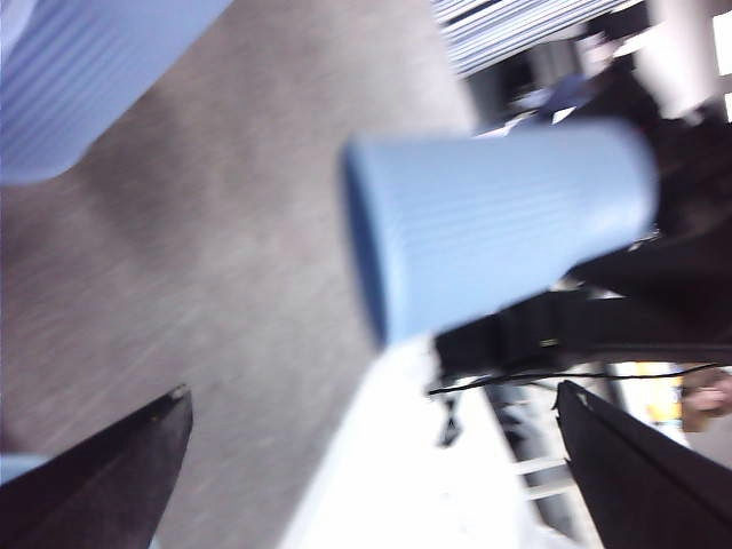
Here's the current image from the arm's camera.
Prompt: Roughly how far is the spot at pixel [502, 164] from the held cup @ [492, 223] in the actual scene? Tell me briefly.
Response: Estimated: 0.7 inches.

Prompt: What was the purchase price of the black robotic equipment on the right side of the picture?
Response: The photo cannot show that.

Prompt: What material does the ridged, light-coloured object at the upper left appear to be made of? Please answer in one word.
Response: Plastic

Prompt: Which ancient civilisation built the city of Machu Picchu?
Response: Machu Picchu was built by the Inca civilisation.

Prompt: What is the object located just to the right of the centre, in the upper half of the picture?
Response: It appears to be a light blue cup with a ribbed surface, tilted on its side.

